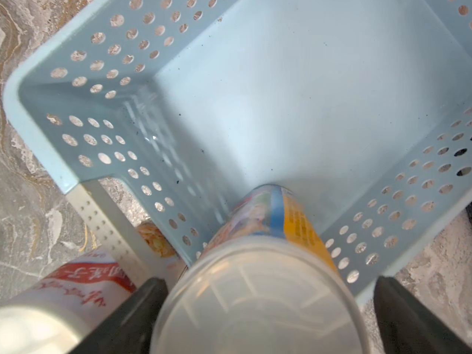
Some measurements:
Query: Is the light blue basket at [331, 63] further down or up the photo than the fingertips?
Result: up
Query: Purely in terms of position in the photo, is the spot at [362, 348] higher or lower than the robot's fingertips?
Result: lower
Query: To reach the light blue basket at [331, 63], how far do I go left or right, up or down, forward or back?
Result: right: 4.8 cm; up: 5.2 cm; forward: 16.4 cm
